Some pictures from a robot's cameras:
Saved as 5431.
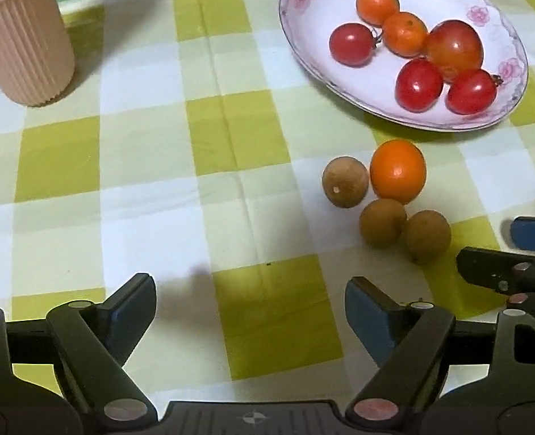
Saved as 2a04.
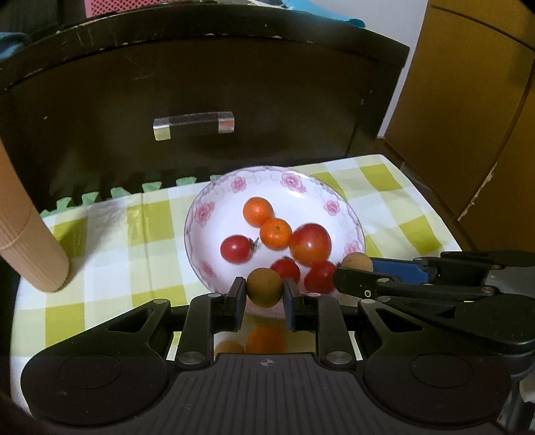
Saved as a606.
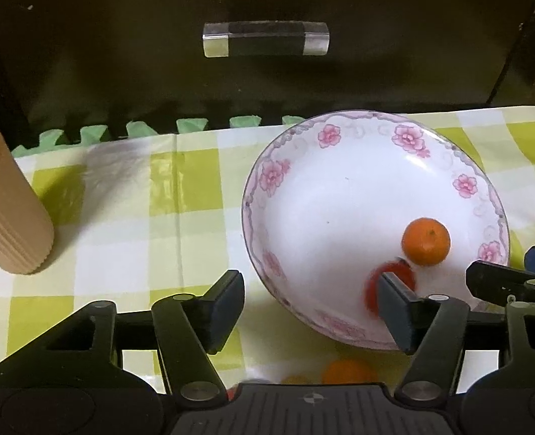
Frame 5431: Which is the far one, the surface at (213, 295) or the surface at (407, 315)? The surface at (213, 295).
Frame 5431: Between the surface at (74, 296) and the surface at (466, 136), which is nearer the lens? The surface at (74, 296).
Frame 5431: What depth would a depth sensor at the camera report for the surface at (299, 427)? 59 millimeters.
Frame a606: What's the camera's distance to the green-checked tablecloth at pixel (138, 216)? 260 millimeters.
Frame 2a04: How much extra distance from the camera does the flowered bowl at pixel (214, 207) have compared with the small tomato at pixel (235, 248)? 36 millimeters.
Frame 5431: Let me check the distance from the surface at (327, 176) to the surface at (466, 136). 111 millimeters.
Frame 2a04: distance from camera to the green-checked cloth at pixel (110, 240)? 239 millimeters.
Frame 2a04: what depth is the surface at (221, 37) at 189 millimeters.
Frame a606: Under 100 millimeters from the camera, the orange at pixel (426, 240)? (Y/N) N.
